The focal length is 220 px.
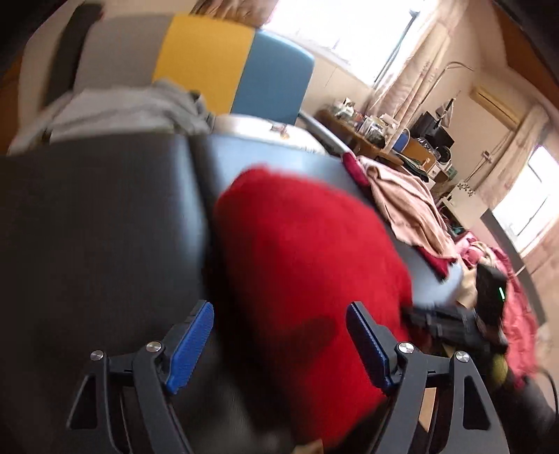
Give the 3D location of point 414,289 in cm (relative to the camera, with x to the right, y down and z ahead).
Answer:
(26.3, 8.8, 34.9)

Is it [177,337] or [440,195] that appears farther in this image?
[440,195]

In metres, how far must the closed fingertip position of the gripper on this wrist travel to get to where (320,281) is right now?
0.032

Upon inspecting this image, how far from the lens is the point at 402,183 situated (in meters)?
0.571

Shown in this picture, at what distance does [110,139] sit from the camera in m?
0.282

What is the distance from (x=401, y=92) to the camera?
1130mm

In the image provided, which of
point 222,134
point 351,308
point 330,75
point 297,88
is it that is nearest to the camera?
point 351,308

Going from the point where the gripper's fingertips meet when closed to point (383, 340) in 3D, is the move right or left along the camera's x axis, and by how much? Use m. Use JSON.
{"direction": "right", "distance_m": 0.045}

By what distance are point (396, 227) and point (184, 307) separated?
0.481 m

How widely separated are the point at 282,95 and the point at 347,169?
60.9 centimetres

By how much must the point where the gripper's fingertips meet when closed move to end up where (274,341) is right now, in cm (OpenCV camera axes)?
(-0.3, 3.6, 1.4)

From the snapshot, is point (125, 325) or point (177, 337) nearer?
point (177, 337)

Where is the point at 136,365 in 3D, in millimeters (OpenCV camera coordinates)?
(-52, 45, 57)

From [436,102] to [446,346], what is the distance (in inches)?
100.05

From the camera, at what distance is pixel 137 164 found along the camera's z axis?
27.1 centimetres

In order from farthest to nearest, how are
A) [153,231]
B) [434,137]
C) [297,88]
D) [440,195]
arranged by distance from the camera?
[440,195]
[434,137]
[297,88]
[153,231]

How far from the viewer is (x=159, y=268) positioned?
19.2 cm

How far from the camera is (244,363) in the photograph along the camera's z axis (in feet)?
0.551

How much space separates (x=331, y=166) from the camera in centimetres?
56.5

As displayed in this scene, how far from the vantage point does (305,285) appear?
0.144 metres

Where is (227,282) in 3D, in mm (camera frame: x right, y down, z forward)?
(-53, 40, 216)

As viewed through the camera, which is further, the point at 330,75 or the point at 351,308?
the point at 330,75

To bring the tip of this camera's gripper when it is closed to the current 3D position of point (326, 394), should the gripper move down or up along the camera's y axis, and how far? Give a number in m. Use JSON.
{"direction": "down", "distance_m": 0.066}

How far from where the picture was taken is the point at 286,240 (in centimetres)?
14.9

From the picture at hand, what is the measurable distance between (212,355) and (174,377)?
4.46 inches

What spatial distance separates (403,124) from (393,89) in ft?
1.004

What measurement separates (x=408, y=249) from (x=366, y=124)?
112.9 centimetres
